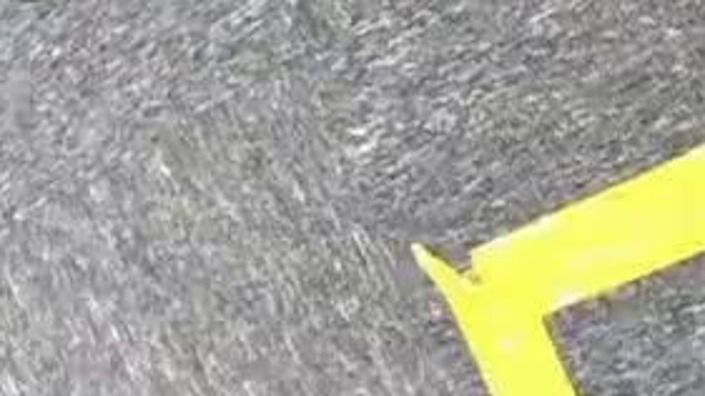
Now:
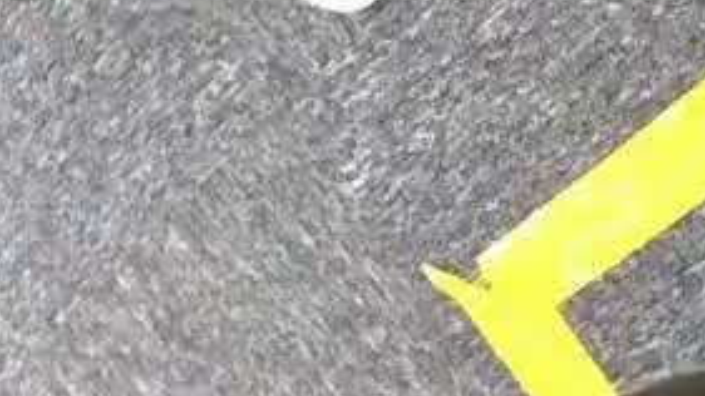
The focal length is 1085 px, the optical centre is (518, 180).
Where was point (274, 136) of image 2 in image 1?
[287, 82]
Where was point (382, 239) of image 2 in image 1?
[377, 210]
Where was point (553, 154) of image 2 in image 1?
[574, 164]
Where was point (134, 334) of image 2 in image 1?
[94, 248]
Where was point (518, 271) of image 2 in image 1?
[511, 273]
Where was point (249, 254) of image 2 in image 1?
[234, 194]
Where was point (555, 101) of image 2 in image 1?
[589, 112]
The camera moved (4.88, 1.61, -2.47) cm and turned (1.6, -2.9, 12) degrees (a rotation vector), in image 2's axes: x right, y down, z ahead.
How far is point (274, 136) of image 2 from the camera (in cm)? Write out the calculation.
Match in image 1: (287, 82)
Lens distortion: small
Corrected for the turn = (287, 82) rotated by (-1.6, 2.9, -12) degrees = (332, 157)
Parallax in x = 332 - 274 = 58 px
Pixels from centre = 332 - 518 = -186 px
Depth = (focal length × move right - pixels from centre × move ahead) / parallax = (1085 × 4.88 - (-186) × (-2.47)) / 58 = (5294.8 - 459.42) / 58 = 4835.38 / 58 = 83.4 cm
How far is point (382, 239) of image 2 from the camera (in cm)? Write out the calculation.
Match in image 1: (377, 210)
Lens distortion: small
Corrected for the turn = (377, 210) rotated by (-1.6, 2.9, -12) degrees = (444, 263)
Parallax in x = 444 - 382 = 62 px
Pixels from centre = 444 - 518 = -74 px
Depth = (focal length × move right - pixels from centre × move ahead) / parallax = (1085 × 4.88 - (-74) × (-2.47)) / 62 = (5294.8 - 182.78) / 62 = 5112.02 / 62 = 82.5 cm
